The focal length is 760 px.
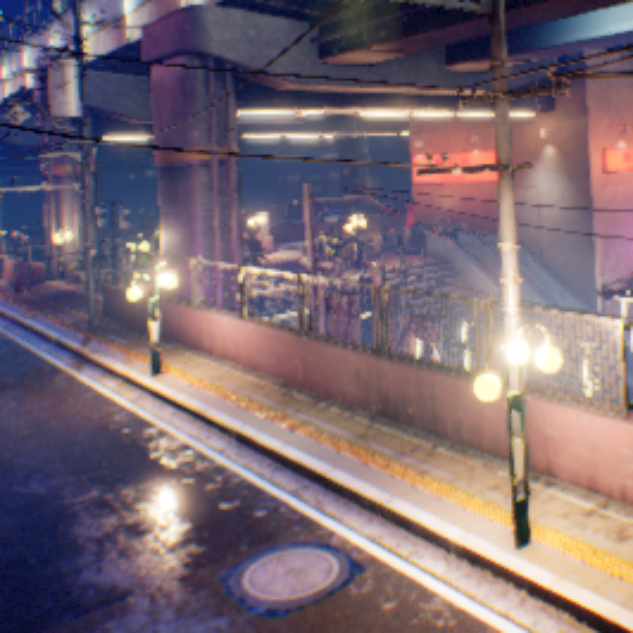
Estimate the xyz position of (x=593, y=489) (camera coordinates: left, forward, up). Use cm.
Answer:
(-352, 974, -208)

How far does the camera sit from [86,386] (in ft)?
59.8

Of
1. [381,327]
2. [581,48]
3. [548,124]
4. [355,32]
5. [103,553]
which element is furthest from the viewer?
[548,124]

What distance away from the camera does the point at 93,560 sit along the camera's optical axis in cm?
1019

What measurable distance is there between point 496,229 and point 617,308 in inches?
273

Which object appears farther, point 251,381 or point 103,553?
point 251,381

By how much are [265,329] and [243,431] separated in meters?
3.57

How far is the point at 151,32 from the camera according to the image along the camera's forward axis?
944 inches

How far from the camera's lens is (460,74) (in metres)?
26.8

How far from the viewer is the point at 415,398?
12599 millimetres

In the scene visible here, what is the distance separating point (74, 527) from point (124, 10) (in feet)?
73.1

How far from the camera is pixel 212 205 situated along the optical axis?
23249mm

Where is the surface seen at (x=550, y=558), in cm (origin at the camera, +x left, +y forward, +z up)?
(-254, 845, -247)

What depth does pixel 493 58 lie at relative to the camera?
8.90 m

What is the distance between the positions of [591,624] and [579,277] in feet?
87.9

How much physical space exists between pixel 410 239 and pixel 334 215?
3621 centimetres

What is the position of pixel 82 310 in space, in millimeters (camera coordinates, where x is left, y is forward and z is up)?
(7585, 27326, 533)

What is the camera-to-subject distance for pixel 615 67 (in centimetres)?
3099

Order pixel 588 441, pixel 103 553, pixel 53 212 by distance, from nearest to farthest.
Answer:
pixel 588 441, pixel 103 553, pixel 53 212

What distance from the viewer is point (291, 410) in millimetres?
14366

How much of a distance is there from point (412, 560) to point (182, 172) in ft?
55.3

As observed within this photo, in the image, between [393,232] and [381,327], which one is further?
[393,232]

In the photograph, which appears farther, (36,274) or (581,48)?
(36,274)
